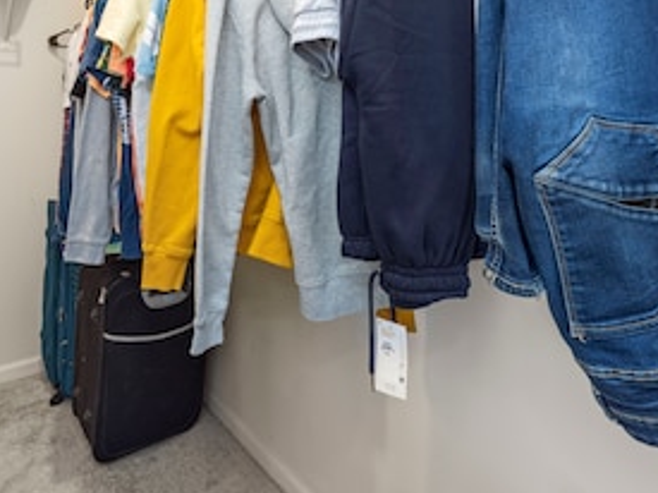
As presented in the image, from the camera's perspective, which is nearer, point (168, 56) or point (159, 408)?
point (168, 56)

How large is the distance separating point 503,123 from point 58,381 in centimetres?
219

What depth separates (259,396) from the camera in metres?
1.93

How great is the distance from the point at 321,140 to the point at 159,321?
1188mm

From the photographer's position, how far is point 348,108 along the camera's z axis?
0.80m

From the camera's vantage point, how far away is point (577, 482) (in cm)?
109

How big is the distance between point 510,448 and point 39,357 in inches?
81.9

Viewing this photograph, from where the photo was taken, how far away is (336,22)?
0.79m

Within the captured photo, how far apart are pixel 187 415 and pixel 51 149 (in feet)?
4.23

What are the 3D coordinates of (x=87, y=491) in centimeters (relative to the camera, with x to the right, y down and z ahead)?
(-78, 74, 175)

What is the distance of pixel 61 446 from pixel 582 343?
1891 mm

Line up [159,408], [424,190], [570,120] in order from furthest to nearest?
[159,408] > [424,190] > [570,120]

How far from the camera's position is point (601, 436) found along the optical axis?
1035 mm

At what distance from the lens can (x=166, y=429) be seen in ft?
6.61

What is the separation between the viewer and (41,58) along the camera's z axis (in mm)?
2094

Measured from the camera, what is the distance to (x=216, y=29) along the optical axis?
2.87ft

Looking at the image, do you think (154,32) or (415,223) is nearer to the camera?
(415,223)

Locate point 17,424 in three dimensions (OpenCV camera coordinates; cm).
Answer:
(-121, 65, 204)

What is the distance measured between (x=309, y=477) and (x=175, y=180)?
3.63ft

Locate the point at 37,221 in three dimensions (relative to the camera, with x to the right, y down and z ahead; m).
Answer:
(-1.36, -0.13, 2.27)

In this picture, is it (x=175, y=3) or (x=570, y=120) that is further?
(x=175, y=3)

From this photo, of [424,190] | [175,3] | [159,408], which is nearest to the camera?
[424,190]

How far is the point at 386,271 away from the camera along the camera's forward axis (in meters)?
0.84
